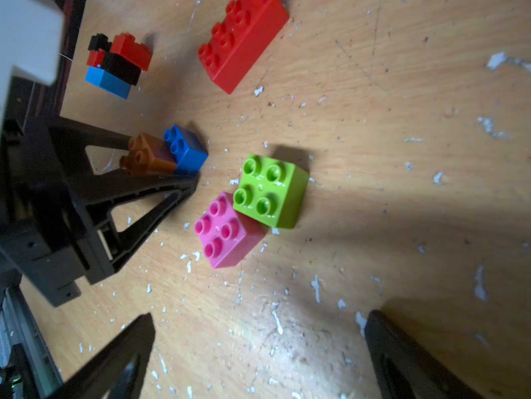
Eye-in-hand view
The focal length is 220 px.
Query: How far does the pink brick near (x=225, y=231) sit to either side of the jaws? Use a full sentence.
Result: The off-center distance of the pink brick near (x=225, y=231) from the gripper centerline is 1.6cm to the left.
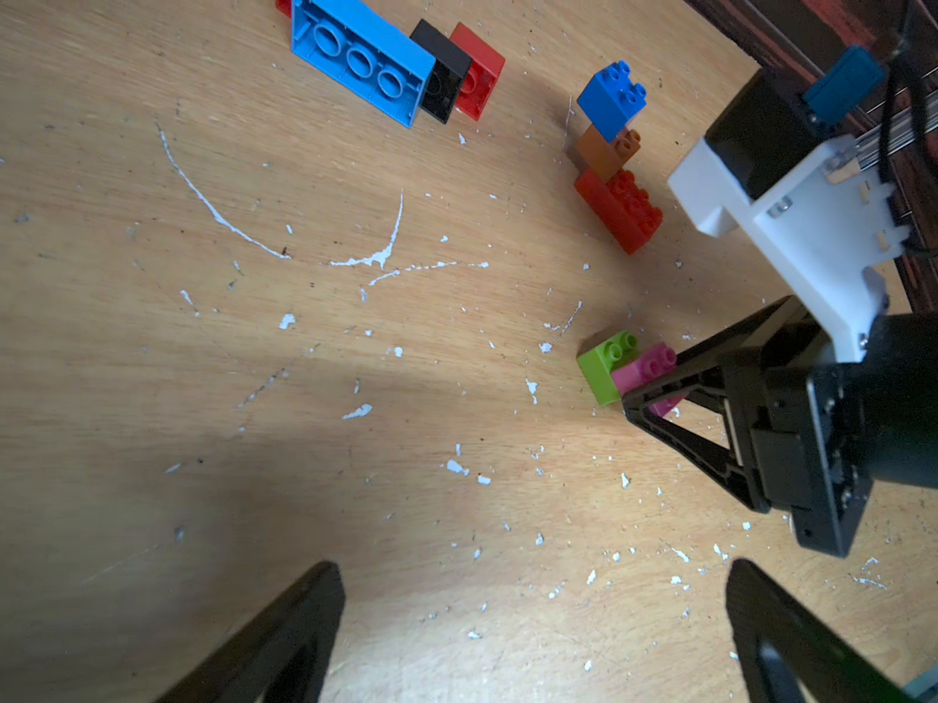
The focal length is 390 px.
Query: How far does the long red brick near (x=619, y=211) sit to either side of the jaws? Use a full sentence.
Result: The off-center distance of the long red brick near (x=619, y=211) from the gripper centerline is 6.7cm to the right.
